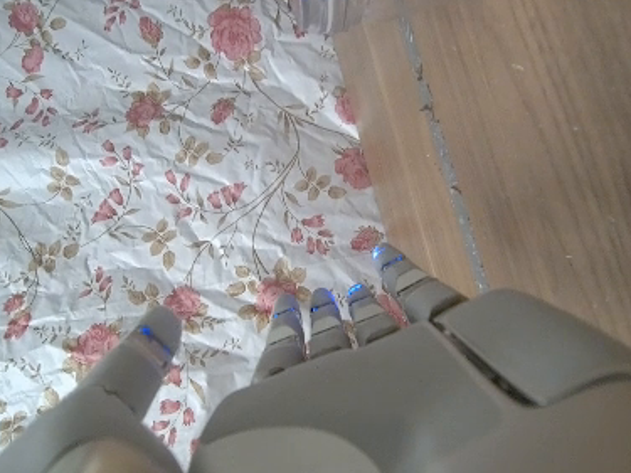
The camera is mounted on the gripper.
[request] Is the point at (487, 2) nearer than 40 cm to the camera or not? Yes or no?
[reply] Yes.
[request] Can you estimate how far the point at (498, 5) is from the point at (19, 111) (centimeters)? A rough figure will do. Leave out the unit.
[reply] 67
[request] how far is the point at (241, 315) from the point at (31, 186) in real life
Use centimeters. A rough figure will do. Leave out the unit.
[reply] 36
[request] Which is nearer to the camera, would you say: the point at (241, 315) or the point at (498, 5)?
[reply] point at (498, 5)
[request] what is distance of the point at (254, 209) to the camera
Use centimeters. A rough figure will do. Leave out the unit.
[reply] 53
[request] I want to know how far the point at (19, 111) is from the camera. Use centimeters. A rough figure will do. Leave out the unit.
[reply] 58
